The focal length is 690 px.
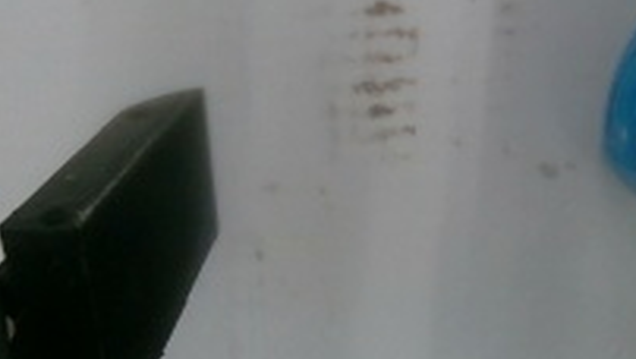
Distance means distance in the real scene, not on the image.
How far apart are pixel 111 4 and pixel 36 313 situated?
26.5 centimetres

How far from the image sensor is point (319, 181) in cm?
31.3

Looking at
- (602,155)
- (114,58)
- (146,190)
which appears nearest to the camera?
(146,190)

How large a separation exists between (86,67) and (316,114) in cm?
10.6

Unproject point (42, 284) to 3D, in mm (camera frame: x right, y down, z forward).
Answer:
(-26, 10, 69)

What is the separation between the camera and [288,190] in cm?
31.6

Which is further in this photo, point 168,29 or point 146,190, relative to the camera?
point 168,29

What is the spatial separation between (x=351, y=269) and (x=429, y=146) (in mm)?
67

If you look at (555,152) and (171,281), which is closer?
(171,281)

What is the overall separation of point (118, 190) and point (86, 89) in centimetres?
26.2

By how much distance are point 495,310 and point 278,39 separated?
158mm

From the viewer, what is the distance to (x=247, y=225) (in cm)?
32.2

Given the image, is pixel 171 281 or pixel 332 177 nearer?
pixel 171 281

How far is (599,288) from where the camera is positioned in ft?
1.00

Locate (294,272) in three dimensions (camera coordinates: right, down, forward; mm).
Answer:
(-10, 42, 323)

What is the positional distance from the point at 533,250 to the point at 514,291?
0.02m

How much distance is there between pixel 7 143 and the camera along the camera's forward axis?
0.33 metres

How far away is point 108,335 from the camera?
7.3cm

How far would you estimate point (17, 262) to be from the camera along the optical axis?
0.224 feet

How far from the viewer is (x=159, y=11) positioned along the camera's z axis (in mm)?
308

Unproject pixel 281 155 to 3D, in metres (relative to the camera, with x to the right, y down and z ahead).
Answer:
(-0.016, -0.011, 0.313)

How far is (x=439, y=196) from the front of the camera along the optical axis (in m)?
0.31

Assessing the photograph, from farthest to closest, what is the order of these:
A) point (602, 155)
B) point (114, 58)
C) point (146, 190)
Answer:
point (114, 58) → point (602, 155) → point (146, 190)
